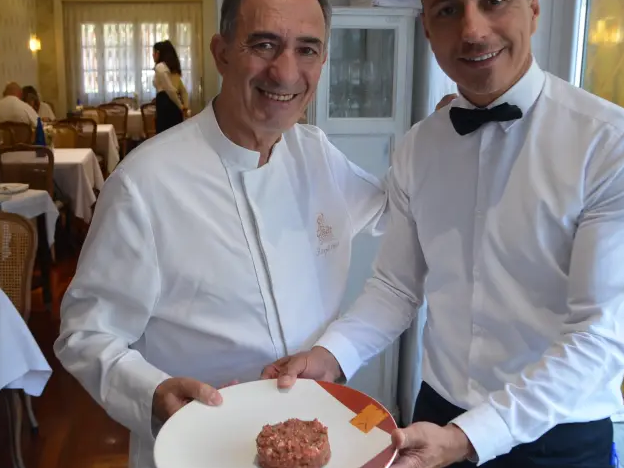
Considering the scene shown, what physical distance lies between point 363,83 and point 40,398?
2149 millimetres

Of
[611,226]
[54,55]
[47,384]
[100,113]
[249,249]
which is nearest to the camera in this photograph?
[611,226]

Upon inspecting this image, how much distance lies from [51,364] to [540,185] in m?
3.21

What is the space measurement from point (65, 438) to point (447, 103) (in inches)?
90.9

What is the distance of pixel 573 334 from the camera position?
1.04m

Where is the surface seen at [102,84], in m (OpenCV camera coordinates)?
(-4.11, -2.93, 13.16)

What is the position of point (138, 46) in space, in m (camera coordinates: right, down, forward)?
(-3.41, -3.69, 13.24)

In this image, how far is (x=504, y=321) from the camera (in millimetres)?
1150

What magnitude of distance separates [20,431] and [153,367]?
186 centimetres

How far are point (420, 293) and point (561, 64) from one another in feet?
2.95

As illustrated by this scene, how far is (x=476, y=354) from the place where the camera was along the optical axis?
1191 millimetres

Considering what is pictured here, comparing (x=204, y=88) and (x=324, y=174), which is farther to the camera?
(x=204, y=88)

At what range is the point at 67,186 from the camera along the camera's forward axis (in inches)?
214

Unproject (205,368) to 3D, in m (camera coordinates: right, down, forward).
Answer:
(-0.20, 0.25, 1.25)

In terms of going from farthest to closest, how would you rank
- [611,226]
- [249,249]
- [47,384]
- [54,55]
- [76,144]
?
[54,55] > [76,144] > [47,384] > [249,249] > [611,226]

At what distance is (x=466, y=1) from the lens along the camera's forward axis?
104 centimetres

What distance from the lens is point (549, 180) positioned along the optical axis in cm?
110

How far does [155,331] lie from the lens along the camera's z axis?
1.24 meters

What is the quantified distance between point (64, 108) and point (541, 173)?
500 inches

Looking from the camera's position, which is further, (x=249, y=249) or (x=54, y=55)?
(x=54, y=55)

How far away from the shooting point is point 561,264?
1.10 m

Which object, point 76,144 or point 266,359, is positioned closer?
point 266,359

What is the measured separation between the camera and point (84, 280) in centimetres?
117
